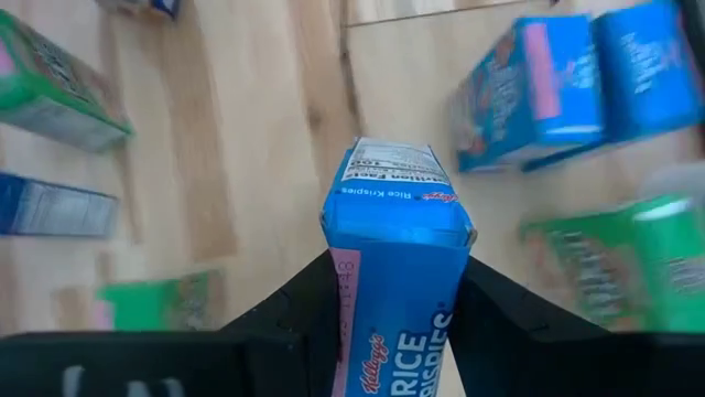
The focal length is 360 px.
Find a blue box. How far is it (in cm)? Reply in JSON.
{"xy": [394, 221], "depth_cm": 8.7}
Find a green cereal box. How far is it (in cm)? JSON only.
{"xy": [618, 258], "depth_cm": 20.4}
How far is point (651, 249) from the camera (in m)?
0.184
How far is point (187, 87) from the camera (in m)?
0.359
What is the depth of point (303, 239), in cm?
34.8
